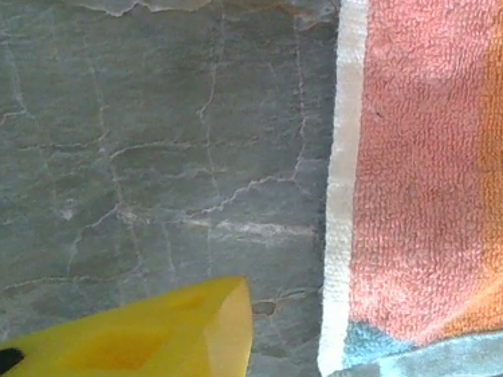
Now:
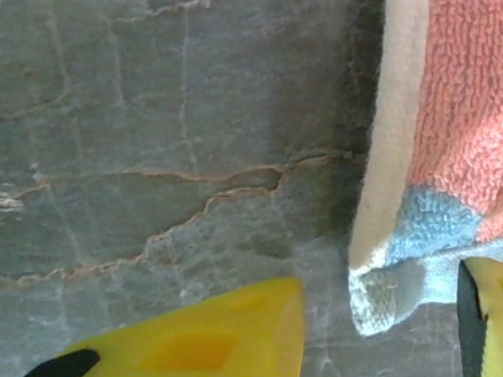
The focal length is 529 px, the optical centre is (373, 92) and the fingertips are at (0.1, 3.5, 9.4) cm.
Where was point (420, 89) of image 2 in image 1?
[349, 267]
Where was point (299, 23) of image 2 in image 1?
[280, 214]
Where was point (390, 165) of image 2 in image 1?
[338, 309]
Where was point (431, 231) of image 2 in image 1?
[368, 351]
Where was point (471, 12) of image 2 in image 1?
[379, 219]
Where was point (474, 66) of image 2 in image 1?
[382, 254]
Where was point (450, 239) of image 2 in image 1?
[391, 349]
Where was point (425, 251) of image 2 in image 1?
[371, 359]
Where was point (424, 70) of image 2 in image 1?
[351, 255]
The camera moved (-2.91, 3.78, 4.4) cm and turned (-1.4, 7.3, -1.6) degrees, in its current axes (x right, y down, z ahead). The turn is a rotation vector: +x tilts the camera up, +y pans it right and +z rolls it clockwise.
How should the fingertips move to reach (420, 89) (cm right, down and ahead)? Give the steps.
In image 1: (349, 267)
Lens distortion: small
Without the rotation = (349, 267) rotated by (1.4, -7.3, 1.6) degrees = (276, 254)
Shift in y = 254 - 89 = 165 px
Pixels from centre = 254 - 92 = 162 px
Depth = (focal length * move down - pixels from centre * move ahead) / shift = (529 * 3.78 - 162 * 4.4) / 165 = (1999.62 - 712.8) / 165 = 1286.82 / 165 = 7.8 cm
Right of the camera = (x - centre x) * depth / focal length = (420 - 373) * 7.8 / 529 = 0.7 cm
Down from the camera = (y - centre y) * depth / focal length = (89 - 92) * 7.8 / 529 = 0.0 cm
From the fingertips = (right, down, depth) - fingertips = (0.7, 0.0, 7.8) - (0.1, 3.5, 9.4) = (0.6, -3.5, -1.6) cm
Would closing now pinch that exact spot? no
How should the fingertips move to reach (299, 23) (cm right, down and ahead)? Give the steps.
In image 1: (280, 214)
Lens distortion: small
Without the rotation = (280, 214) rotated by (1.4, -7.3, 1.6) degrees = (206, 200)
Shift in y = 200 - 23 = 177 px
Pixels from centre = 200 - 92 = 108 px
Depth = (focal length * move down - pixels from centre * move ahead) / shift = (529 * 3.78 - 108 * 4.4) / 177 = (1999.62 - 475.2) / 177 = 1524.42 / 177 = 8.6 cm
Right of the camera = (x - centre x) * depth / focal length = (299 - 373) * 8.6 / 529 = -1.2 cm
Down from the camera = (y - centre y) * depth / focal length = (23 - 92) * 8.6 / 529 = -1.1 cm
From the fingertips = (right, down, depth) - fingertips = (-1.2, -1.1, 8.6) - (0.1, 3.5, 9.4) = (-1.3, -4.6, -0.8) cm
Would closing now pinch that exact spot? no
